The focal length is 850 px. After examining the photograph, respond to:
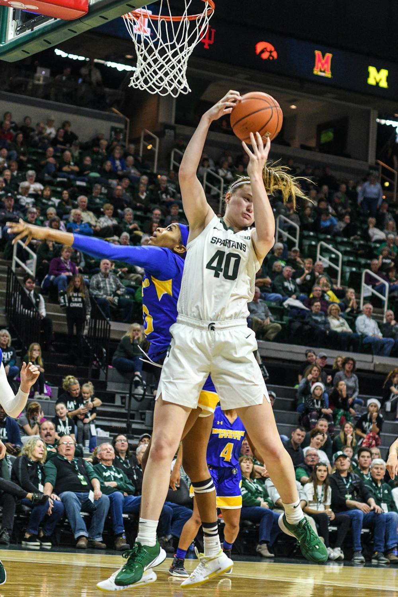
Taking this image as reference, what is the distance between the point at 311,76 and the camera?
19.0 m

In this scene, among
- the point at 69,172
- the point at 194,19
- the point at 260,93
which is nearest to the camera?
the point at 260,93

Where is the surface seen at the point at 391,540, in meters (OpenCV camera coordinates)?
(2.58, 3.25, 11.44)

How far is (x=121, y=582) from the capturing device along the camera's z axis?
441 centimetres

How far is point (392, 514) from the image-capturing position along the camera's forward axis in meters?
11.5

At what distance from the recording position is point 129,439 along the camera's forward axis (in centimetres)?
1269

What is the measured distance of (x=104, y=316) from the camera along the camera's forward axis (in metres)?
13.8

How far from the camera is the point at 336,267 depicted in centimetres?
1920

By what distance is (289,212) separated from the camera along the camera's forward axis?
69.1 ft

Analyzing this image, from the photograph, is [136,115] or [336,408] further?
[136,115]

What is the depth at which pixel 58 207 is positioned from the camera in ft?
55.9

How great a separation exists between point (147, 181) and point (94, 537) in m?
11.4

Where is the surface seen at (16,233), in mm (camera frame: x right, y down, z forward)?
(-964, -345, 4484)

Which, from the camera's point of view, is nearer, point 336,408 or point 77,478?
point 77,478

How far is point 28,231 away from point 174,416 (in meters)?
1.28

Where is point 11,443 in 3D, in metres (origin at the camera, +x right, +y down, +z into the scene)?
(-2.28, 1.75, 10.31)

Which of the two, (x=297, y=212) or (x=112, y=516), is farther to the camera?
(x=297, y=212)

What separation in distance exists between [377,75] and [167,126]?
21.9 ft

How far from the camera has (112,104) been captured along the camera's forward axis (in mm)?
24844

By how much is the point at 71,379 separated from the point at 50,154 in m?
8.46

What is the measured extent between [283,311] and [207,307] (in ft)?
38.9

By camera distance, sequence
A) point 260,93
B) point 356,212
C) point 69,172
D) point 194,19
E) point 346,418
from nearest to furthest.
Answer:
point 260,93
point 194,19
point 346,418
point 69,172
point 356,212

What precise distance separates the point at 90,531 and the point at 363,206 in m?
16.0
